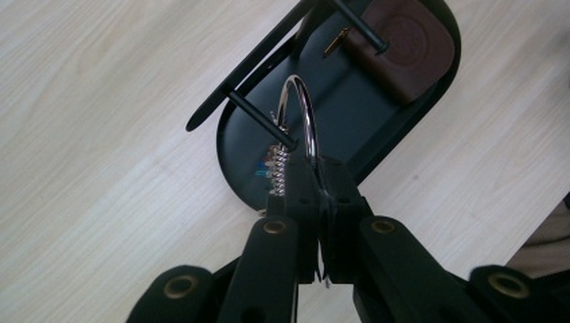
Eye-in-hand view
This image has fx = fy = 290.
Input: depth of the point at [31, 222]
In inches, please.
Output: It's 11.4 inches away.
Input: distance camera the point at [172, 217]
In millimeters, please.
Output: Approximately 303 millimeters.
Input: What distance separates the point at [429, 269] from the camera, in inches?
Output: 2.3 inches from the camera.
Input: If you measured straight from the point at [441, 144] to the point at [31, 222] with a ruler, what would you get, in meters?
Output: Straight line: 0.442 meters.
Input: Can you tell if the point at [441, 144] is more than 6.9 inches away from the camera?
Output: yes
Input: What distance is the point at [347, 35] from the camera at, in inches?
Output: The depth is 11.7 inches.
